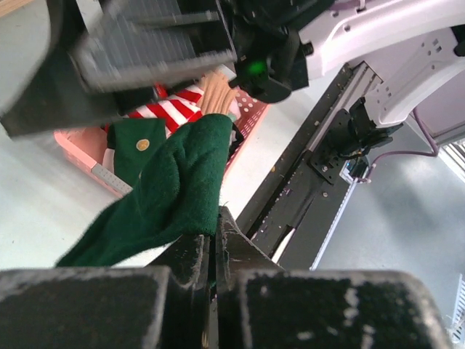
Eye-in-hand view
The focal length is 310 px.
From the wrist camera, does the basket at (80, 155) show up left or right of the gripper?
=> Left
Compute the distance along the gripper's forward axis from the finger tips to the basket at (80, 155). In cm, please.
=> Approx. 17.3 cm
